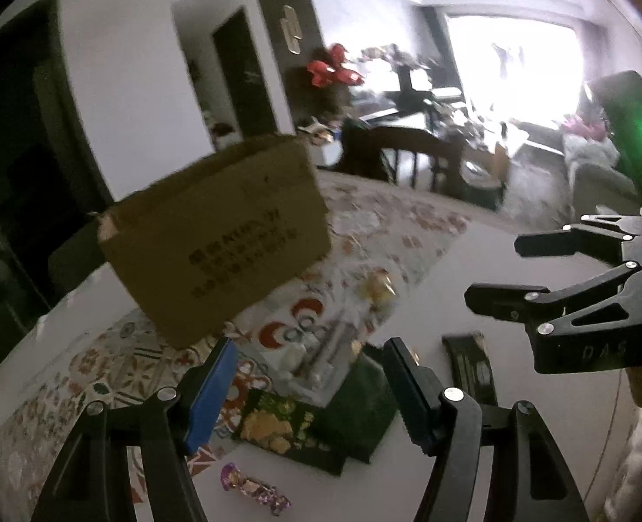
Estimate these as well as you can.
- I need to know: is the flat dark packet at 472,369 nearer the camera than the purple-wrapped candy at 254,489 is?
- Nope
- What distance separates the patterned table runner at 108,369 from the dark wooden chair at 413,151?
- About 72.9 cm
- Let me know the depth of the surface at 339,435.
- About 15.1 cm
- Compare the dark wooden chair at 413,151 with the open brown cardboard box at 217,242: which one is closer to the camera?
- The open brown cardboard box
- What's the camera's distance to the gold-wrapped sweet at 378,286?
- About 25.9 cm
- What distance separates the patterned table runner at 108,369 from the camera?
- About 24.7 cm
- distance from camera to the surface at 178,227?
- About 20.7 cm
